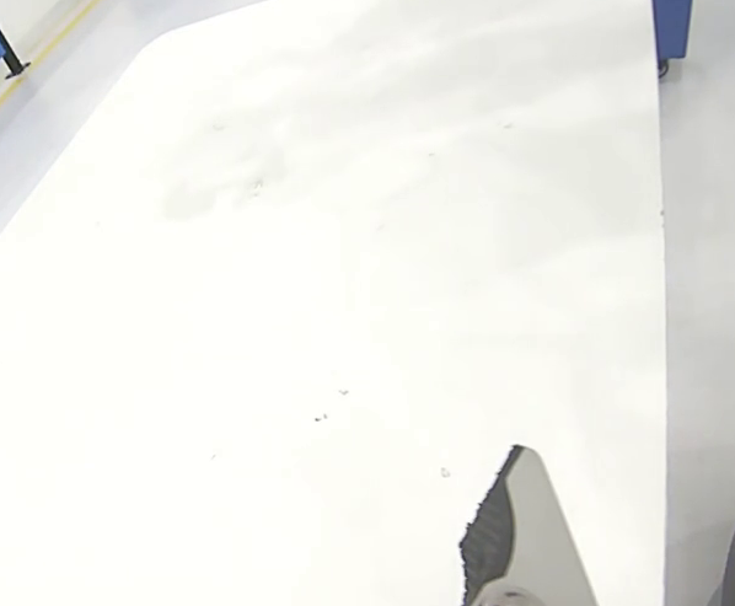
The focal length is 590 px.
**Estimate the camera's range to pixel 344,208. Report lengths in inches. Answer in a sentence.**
From the viewpoint of this photo, pixel 344,208 is 18.6 inches away.

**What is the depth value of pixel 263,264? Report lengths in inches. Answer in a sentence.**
In this image, the depth of pixel 263,264 is roughly 17.6 inches.

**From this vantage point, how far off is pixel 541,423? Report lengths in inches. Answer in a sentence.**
From the viewpoint of this photo, pixel 541,423 is 12.2 inches away.

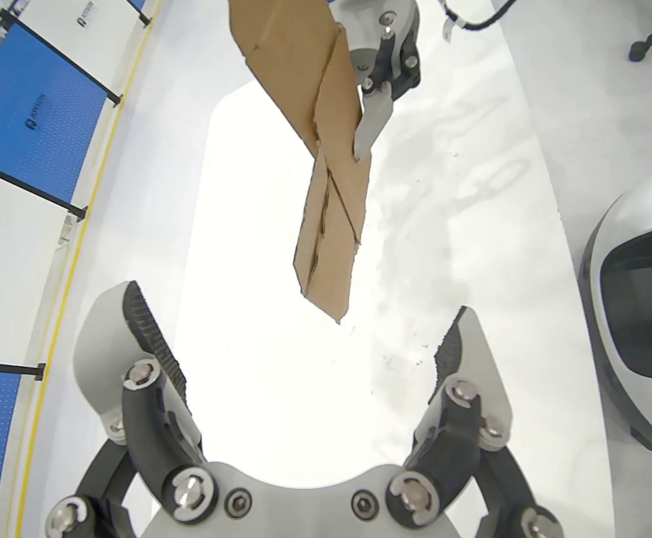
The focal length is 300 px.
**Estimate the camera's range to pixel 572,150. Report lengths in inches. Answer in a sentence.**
From the viewpoint of this photo, pixel 572,150 is 39.6 inches away.

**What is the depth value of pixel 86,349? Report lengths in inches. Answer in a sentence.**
In this image, the depth of pixel 86,349 is roughly 3.2 inches.

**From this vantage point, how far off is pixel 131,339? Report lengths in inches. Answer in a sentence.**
From the viewpoint of this photo, pixel 131,339 is 3.3 inches away.

